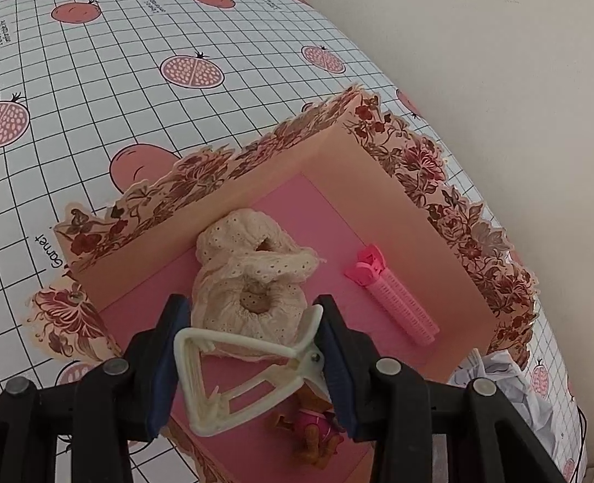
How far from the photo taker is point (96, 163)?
0.233 metres

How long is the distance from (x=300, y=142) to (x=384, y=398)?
19.0cm

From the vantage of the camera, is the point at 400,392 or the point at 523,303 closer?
the point at 400,392

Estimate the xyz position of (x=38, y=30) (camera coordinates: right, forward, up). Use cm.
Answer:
(-30.3, 25.5, 25.4)

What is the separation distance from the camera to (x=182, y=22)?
1.174ft

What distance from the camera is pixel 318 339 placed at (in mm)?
107

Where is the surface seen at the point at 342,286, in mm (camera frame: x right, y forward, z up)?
(39, 283, -38)

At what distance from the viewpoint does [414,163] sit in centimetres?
24.1

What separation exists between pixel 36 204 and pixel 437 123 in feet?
1.942

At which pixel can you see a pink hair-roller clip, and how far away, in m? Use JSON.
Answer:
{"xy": [395, 301], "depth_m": 0.277}

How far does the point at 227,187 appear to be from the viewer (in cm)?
19.5

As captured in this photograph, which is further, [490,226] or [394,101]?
[394,101]

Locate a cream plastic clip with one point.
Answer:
(228, 384)

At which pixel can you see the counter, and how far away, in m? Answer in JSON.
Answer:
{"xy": [30, 86], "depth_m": 0.227}

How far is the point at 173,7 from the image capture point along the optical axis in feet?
1.201

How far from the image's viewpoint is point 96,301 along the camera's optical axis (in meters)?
0.174

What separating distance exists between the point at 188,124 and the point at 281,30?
0.270 metres

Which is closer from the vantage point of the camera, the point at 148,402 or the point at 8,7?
the point at 148,402

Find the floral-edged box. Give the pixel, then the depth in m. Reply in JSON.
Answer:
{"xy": [414, 191], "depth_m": 0.254}

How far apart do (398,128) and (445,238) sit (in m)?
0.096

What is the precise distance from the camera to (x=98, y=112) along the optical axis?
9.91 inches
